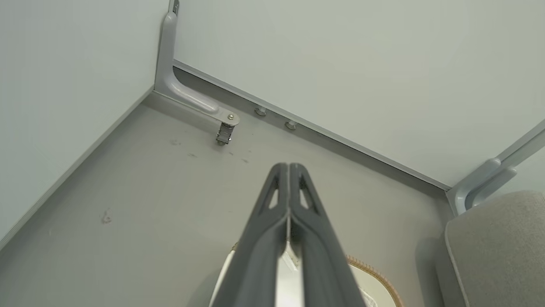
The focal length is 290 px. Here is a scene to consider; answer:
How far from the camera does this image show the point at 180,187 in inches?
23.95

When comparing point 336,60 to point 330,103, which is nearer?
point 336,60

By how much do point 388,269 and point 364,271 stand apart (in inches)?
10.18

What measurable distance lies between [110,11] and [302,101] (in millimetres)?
501

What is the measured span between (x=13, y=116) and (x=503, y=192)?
1.177 metres

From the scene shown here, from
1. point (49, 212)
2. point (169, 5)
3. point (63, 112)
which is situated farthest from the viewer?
point (169, 5)

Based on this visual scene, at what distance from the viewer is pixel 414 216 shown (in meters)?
0.848

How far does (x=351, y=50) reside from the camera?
2.184 ft

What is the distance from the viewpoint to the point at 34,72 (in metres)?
0.301

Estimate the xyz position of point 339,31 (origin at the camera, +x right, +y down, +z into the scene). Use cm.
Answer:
(15.5, -28.1, 64.2)

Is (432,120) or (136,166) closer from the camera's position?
(136,166)

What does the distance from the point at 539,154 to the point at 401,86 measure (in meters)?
0.478

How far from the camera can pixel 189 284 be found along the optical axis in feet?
1.606

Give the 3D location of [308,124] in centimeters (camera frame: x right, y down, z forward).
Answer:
(10.7, -8.7, 82.2)

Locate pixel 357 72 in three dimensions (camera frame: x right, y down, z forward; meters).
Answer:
(0.215, -0.203, 0.700)

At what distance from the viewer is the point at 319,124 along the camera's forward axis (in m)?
0.818

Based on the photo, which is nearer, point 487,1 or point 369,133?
point 487,1

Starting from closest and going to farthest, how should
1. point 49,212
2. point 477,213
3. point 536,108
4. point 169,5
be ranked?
point 49,212
point 169,5
point 477,213
point 536,108

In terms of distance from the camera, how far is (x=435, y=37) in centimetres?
61.6

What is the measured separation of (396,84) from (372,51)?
0.356 feet

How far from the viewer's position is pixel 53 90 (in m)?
0.342

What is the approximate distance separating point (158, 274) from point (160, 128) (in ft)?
1.149

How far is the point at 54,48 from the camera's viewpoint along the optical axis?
31.3cm
